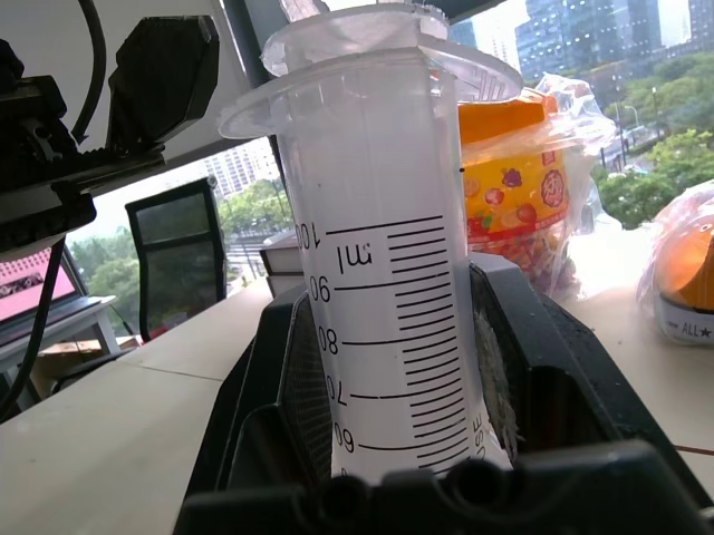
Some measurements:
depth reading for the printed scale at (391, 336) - 8.2 cm
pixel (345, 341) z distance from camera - 8.4 cm
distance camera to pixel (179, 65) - 14.0 cm
